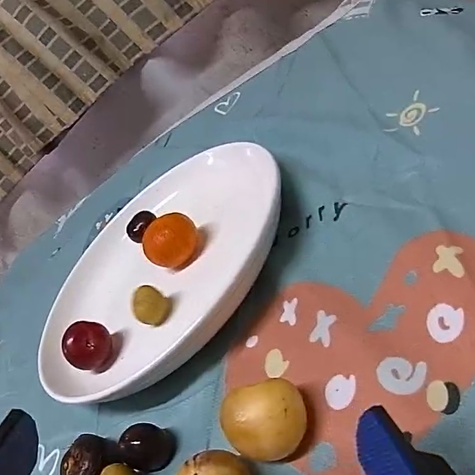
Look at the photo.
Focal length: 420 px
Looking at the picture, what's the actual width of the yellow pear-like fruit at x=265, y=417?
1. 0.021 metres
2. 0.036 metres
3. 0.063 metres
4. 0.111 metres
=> 2.
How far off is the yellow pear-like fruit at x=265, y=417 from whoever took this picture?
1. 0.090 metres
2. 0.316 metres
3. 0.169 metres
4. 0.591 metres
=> 3.
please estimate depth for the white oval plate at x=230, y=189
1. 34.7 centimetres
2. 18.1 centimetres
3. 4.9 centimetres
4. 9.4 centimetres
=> 1.
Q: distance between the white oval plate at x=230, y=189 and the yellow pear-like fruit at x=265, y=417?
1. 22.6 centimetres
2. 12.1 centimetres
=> 1.
